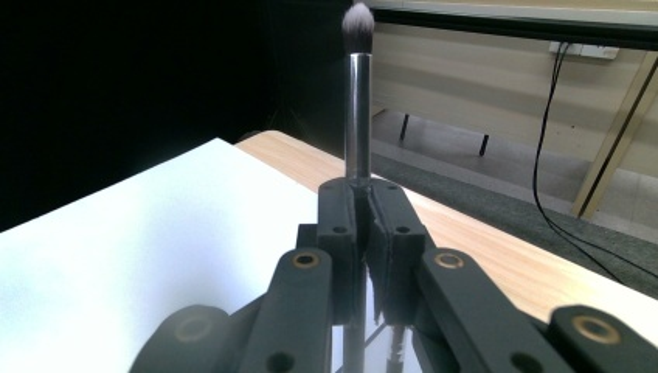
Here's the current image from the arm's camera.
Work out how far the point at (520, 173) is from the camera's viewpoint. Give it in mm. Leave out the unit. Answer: 1559
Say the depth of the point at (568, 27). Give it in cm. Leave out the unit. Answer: 71.0
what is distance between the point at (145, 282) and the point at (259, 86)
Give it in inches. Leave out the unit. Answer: 32.8
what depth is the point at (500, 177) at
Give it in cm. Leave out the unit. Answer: 154.4
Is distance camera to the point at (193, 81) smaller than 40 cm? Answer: no
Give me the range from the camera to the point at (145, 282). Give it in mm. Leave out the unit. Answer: 310
